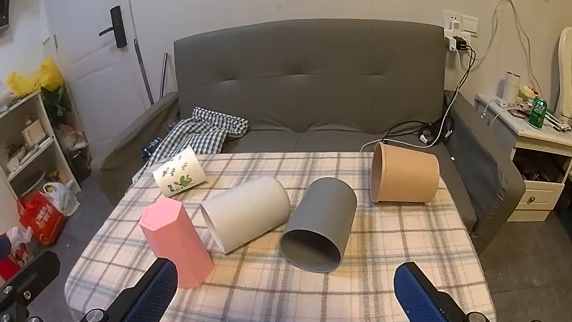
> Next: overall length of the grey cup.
11.6cm
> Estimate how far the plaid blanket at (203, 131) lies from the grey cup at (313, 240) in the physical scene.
85.1cm
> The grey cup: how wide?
6.5cm
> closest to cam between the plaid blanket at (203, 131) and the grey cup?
the grey cup
